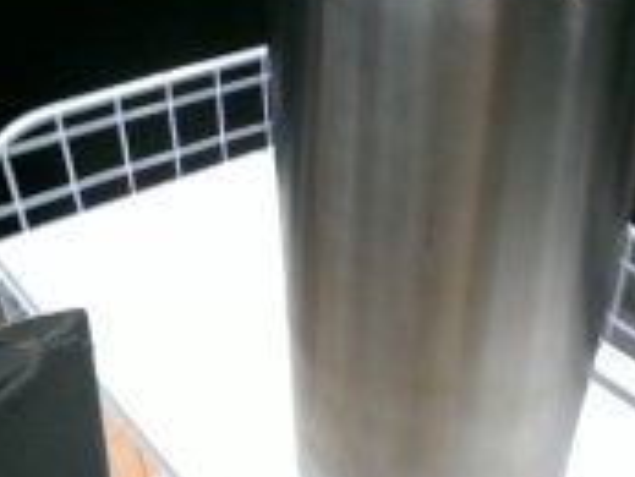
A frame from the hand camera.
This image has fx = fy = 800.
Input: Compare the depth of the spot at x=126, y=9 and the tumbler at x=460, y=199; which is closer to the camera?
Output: It's the tumbler at x=460, y=199.
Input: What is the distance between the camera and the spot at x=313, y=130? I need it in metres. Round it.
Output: Looks like 0.16 metres.
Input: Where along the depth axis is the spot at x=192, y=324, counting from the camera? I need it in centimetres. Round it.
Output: It's about 30 centimetres away.
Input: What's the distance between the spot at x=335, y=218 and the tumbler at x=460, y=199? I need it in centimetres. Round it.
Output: I get 3 centimetres.
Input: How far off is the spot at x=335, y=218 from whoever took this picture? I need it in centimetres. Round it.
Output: It's 17 centimetres away.
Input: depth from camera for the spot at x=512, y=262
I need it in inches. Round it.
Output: Looks like 6 inches.
